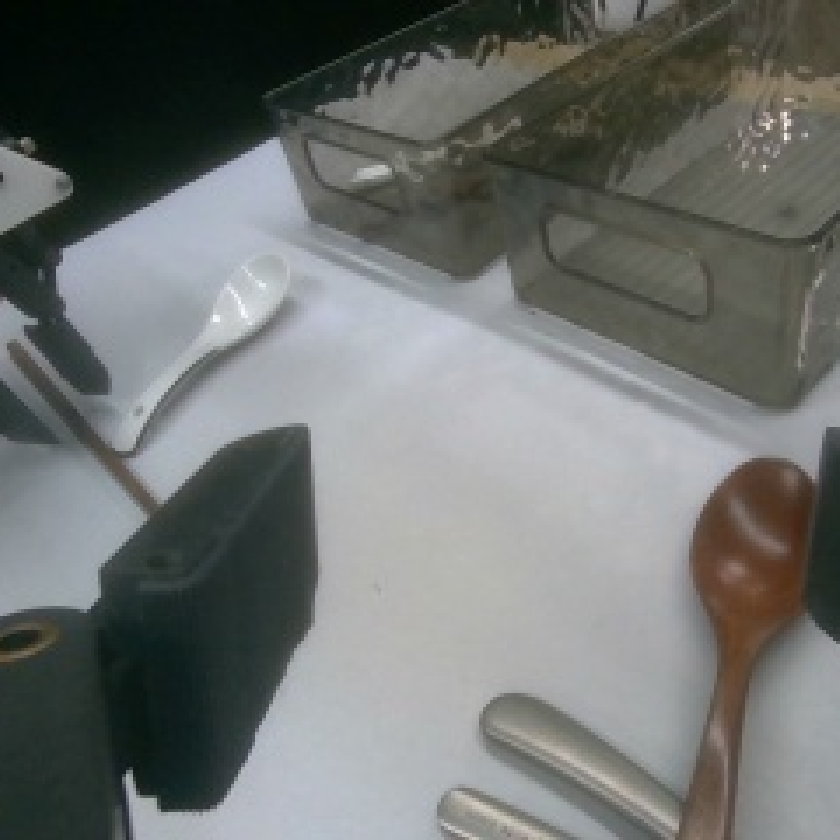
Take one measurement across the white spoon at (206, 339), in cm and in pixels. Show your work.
True span ~ 12.6 cm
Edges: (112, 435), (285, 261)
Span in the image = sqrt((285 - 112)**2 + (435 - 261)**2) = 245 px
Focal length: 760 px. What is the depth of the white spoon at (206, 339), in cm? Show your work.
Depth = focal length * true span / span in the image = 760 * 12.6 / 245 = 39.1 cm
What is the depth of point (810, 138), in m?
0.44
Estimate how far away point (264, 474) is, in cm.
8.1
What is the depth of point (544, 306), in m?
0.36
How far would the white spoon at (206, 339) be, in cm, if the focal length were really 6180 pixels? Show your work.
Depth = focal length * true span / span in the image = 6180 * 12.6 / 245 = 317.8 cm
